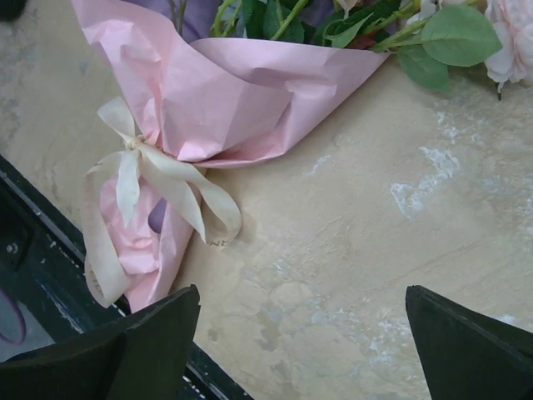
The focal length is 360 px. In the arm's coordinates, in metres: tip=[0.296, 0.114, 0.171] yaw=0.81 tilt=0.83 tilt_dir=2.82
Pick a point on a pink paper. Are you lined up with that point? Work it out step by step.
Pink paper: at (229, 97)
Where the gripper would land if lowered vertically: (385, 247)
Error right in the image ~ -0.091 m
Error up in the image ~ 0.110 m
Image right, in the arm's axes = (cos(yaw), sin(yaw)) = (cos(0.81), sin(0.81)) = (0.689, 0.724)
Image up, in the arm's axes = (-sin(yaw), cos(yaw)) = (-0.724, 0.689)
Move = error right * image right + error up * image up = -0.091 * (0.689, 0.724) + 0.110 * (-0.724, 0.689) = (-0.142, 0.010) m
Target = tip + move = (0.296, 0.114) + (-0.142, 0.010) = (0.154, 0.124) m
Distance to move = sqrt((-0.142)**2 + 0.010**2) = 0.142 m
Lined up (within 0.02 m)? 0.142 >= 0.02, so no
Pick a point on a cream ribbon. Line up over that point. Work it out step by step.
Cream ribbon: at (170, 174)
Where the gripper would land if lowered vertically: (385, 247)
Error right in the image ~ -0.170 m
Error up in the image ~ 0.061 m
Image right, in the arm's axes = (cos(yaw), sin(yaw)) = (cos(0.81), sin(0.81)) = (0.689, 0.724)
Image up, in the arm's axes = (-sin(yaw), cos(yaw)) = (-0.724, 0.689)
Move = error right * image right + error up * image up = -0.170 * (0.689, 0.724) + 0.061 * (-0.724, 0.689) = (-0.161, -0.081) m
Target = tip + move = (0.296, 0.114) + (-0.161, -0.081) = (0.135, 0.033) m
Distance to move = sqrt((-0.161)**2 + (-0.081)**2) = 0.180 m
Already lined up (within 0.02 m)? 0.180 >= 0.02, so no
